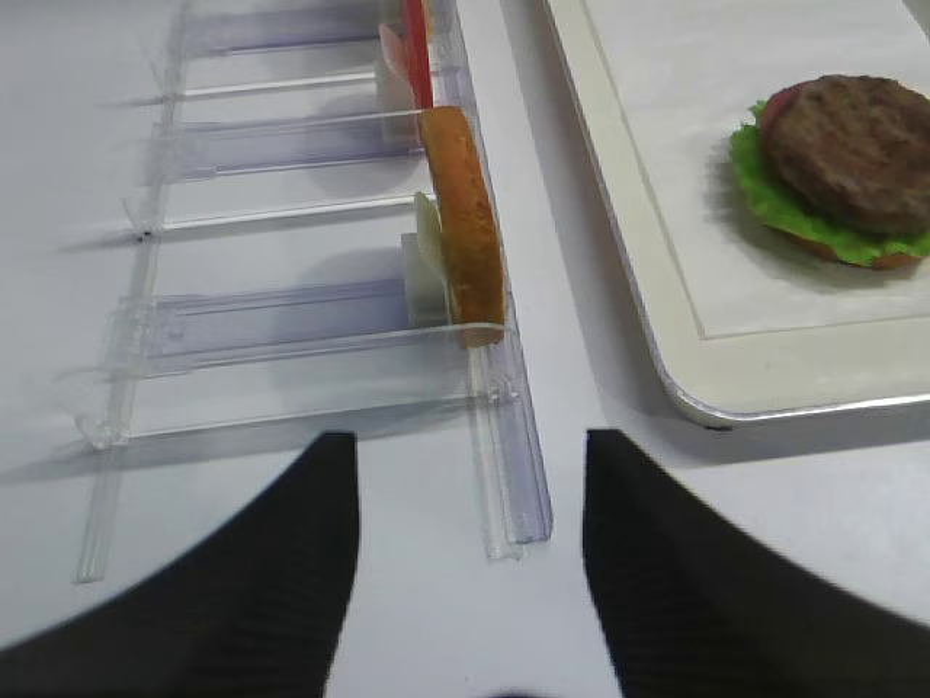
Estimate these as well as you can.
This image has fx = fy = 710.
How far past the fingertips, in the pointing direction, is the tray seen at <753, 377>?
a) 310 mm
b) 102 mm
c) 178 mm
c)
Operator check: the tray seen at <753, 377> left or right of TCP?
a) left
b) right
b)
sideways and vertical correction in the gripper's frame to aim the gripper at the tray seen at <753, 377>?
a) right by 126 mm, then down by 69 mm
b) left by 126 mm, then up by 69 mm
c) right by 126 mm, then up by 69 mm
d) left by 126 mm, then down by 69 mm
a)
